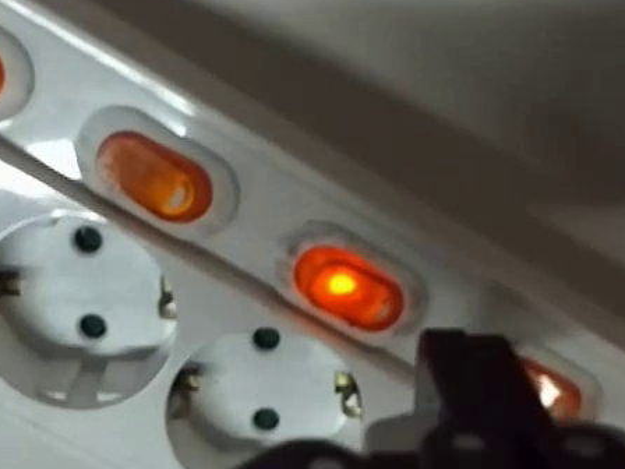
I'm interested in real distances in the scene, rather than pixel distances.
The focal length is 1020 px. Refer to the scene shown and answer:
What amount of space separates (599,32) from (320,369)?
9.1 centimetres

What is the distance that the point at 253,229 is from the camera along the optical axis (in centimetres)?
19.2

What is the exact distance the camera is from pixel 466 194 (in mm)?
227

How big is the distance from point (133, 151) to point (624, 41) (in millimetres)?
106

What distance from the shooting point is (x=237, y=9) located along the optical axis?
21.4 cm

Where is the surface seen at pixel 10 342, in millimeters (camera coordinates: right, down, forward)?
(-61, 22, 203)

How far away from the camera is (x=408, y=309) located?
196 millimetres

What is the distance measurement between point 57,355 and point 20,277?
0.018 metres

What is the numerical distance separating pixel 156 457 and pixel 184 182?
58 mm

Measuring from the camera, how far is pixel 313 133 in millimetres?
222

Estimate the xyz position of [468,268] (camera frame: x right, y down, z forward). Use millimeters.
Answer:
(29, 7, 195)

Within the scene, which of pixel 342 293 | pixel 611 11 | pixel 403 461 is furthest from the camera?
pixel 611 11

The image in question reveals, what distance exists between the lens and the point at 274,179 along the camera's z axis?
0.621 ft

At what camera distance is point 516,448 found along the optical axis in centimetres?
12.9

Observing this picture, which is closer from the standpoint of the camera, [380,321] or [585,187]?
[380,321]

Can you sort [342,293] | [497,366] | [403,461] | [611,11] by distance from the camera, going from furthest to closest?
[611,11]
[342,293]
[497,366]
[403,461]

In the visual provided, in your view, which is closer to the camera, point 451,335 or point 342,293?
point 451,335

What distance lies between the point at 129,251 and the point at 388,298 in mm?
53

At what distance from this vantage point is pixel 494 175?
0.226 meters

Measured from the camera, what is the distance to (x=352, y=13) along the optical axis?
21.4 centimetres

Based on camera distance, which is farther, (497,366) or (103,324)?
(103,324)

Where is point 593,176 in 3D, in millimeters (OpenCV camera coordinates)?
(61, -12, 226)

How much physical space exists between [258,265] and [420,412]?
0.161ft
